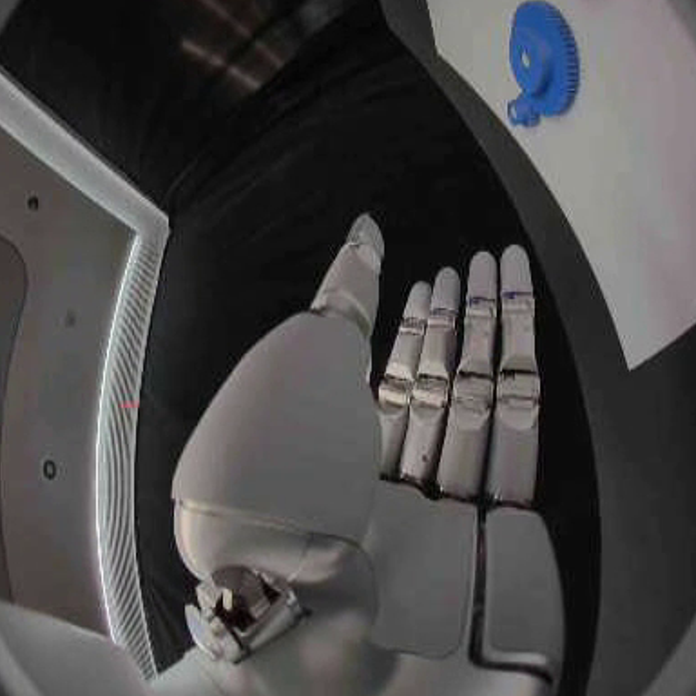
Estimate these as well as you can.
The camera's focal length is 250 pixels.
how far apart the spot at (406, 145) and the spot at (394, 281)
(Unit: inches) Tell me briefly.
Estimated: 17.3 in.
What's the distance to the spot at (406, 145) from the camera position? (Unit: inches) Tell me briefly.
It's 28.9 in away.
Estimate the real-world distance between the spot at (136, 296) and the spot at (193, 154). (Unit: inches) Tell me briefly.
The distance is about 34.3 in.
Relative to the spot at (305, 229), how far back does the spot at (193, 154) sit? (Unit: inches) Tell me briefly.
About 15.1 in.
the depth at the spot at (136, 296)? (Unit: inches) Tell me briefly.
The depth is 52.3 in.
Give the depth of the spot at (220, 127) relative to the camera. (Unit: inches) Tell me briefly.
The camera is 44.6 in from the spot at (220, 127).
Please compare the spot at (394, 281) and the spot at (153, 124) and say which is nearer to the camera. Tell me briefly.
Closer: the spot at (394, 281)
